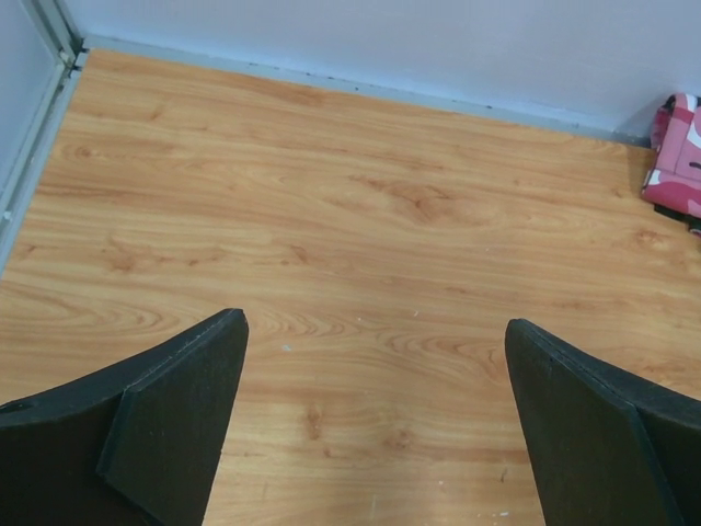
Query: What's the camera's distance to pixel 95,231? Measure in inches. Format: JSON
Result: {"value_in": 20.1}
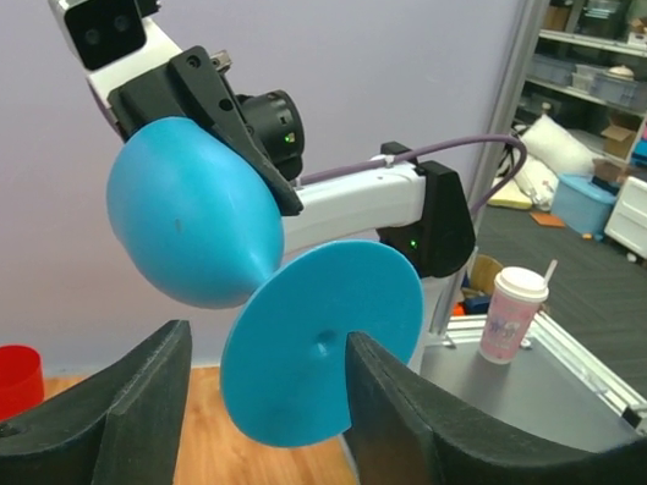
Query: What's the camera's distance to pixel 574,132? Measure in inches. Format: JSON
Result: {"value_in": 175.6}
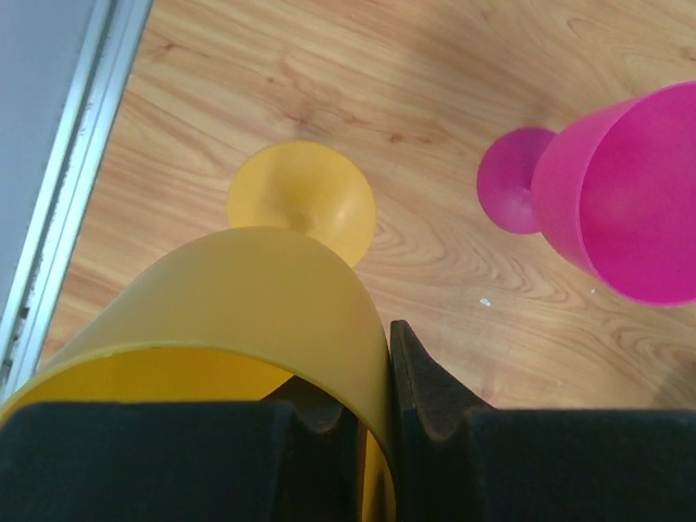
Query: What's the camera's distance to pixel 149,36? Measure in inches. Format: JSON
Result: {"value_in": 12.2}
